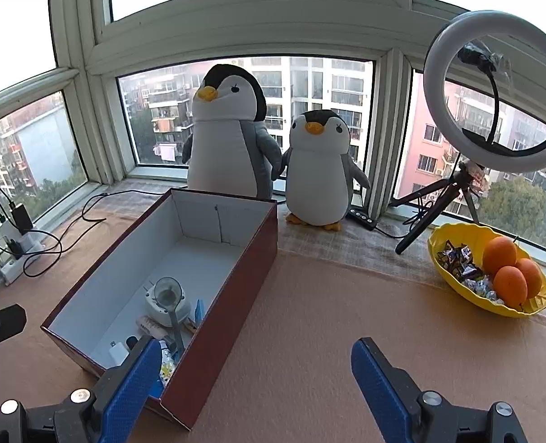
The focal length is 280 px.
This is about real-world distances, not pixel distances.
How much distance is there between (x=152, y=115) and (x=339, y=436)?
0.794m

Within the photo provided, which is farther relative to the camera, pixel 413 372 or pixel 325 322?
pixel 325 322

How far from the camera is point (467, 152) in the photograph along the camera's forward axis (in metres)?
0.342

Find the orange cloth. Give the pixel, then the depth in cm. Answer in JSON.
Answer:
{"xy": [322, 335], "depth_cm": 33.8}

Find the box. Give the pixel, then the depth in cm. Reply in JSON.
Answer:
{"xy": [227, 299], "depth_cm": 28.6}

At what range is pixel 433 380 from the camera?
0.885ft

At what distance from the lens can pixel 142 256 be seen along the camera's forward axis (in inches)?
15.95

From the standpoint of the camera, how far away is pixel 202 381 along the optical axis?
9.69 inches

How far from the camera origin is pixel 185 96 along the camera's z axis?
61.1 centimetres

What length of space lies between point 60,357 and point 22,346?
0.104m

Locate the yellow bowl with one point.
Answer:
[534,305]

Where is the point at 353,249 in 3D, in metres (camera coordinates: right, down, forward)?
(0.143, 0.048, 0.480)

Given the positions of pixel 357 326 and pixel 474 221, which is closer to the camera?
pixel 357 326

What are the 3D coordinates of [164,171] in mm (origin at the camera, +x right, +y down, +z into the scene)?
(-300, -147, 731)

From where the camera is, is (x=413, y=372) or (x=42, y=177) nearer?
(x=413, y=372)

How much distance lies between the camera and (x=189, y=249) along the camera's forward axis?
479mm

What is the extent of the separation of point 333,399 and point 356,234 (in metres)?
0.320

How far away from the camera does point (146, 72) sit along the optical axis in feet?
1.952

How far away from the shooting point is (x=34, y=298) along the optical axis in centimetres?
37.6

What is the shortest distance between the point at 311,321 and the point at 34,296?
0.515 meters
